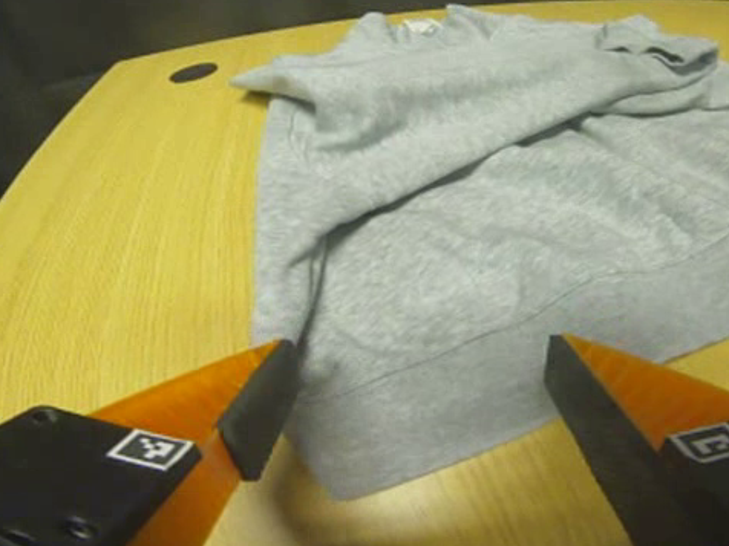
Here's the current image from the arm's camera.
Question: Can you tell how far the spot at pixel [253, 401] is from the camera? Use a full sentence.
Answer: The depth at the spot at pixel [253, 401] is 12.4 cm.

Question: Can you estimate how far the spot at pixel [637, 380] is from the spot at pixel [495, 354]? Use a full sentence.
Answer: The distance from the spot at pixel [495, 354] to the spot at pixel [637, 380] is 7.8 cm.

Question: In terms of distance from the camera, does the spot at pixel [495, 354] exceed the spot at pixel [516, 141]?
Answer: No

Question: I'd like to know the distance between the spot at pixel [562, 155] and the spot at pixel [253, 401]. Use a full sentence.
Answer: Measured point to point, the spot at pixel [562, 155] and the spot at pixel [253, 401] are 23.6 cm apart.

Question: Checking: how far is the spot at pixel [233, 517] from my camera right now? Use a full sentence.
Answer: The spot at pixel [233, 517] has a depth from the camera of 15.3 cm.

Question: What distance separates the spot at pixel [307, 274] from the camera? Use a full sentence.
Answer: Along the camera's viewing axis, the spot at pixel [307, 274] is 22.7 cm out.

